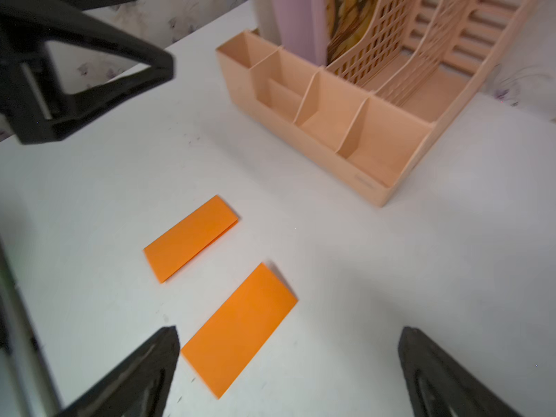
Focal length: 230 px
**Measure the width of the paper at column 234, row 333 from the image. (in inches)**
2.4 in.

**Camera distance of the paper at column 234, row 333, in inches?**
10.1 in.

